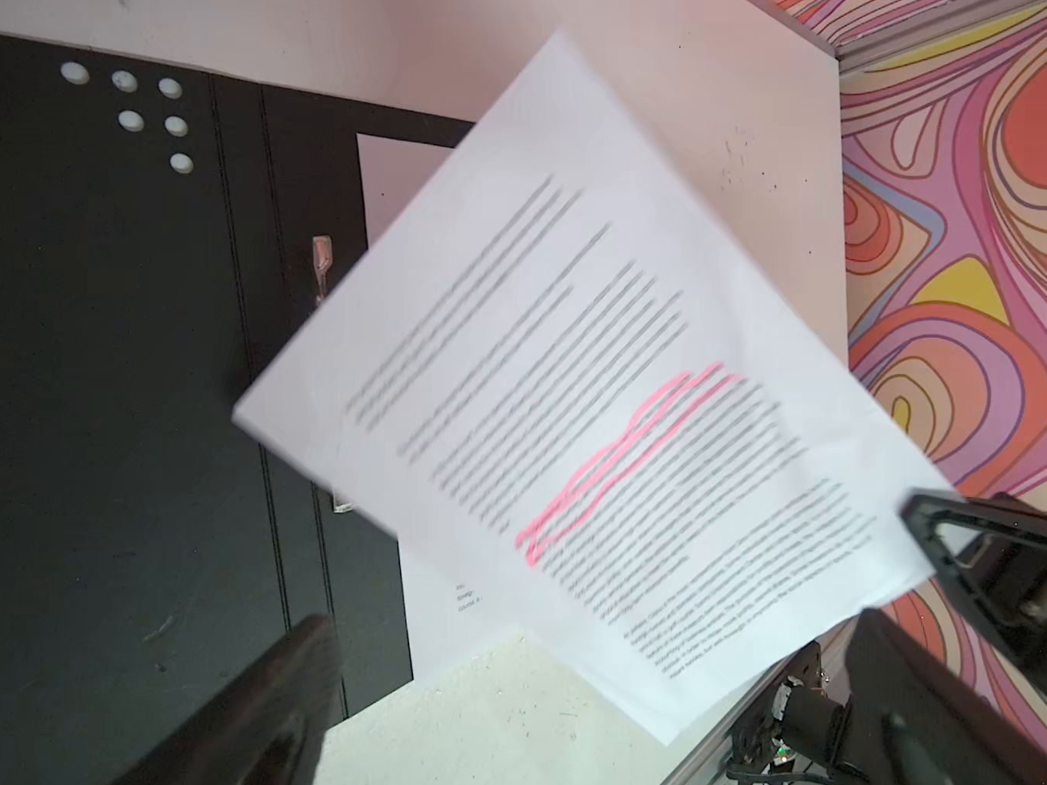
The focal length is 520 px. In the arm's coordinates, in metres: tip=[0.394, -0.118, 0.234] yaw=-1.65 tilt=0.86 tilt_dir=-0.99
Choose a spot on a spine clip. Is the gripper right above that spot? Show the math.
Spine clip: at (319, 268)
Going straight down, the gripper lands at: (274, 475)
Gap right in the image ≈ 0.019 m
Gap up in the image ≈ 0.098 m
Image right, in the arm's axes = (cos(yaw), sin(yaw)) = (cos(-1.65), sin(-1.65)) = (-0.079, -0.997)
Image up, in the arm's axes = (-sin(yaw), cos(yaw)) = (0.997, -0.079)
Move = gap right × image right + gap up × image up = 0.019 × (-0.079, -0.997) + 0.098 × (0.997, -0.079) = (0.096, -0.027) m
New position = tip + move = (0.394, -0.118) + (0.096, -0.027) = (0.490, -0.145) m
Distance to move = √(0.096² + (-0.027)²) = 0.100 m
Lined up (within 0.02 m)? 0.100 ≥ 0.02, so no
